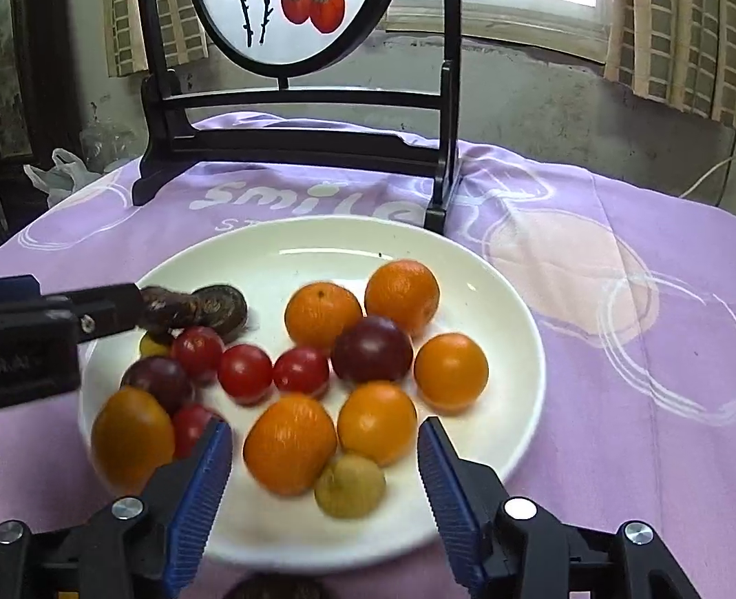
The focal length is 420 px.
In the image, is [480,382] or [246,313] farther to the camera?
[246,313]

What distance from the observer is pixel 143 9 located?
35.8cm

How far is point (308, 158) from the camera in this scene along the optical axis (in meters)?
0.431

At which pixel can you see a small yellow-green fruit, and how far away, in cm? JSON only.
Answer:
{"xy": [350, 486], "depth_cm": 15.5}

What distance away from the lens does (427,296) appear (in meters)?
0.238

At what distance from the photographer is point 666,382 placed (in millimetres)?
224

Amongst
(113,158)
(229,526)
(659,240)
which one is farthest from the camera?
(113,158)

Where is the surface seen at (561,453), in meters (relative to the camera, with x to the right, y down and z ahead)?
(0.104, 0.079, 0.197)

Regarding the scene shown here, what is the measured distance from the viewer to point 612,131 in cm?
82.9

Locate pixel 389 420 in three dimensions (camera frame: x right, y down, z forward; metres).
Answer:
(0.010, 0.051, 0.175)

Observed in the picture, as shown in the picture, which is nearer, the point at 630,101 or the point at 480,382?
the point at 480,382

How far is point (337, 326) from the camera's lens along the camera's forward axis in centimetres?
23.1

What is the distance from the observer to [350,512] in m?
0.156

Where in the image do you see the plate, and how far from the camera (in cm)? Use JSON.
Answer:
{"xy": [503, 291], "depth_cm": 25.2}

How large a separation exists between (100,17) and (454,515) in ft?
5.321

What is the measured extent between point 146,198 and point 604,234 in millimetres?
499

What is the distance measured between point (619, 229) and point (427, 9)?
776mm

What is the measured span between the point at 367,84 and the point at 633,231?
2.680ft

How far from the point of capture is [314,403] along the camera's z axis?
0.566 feet
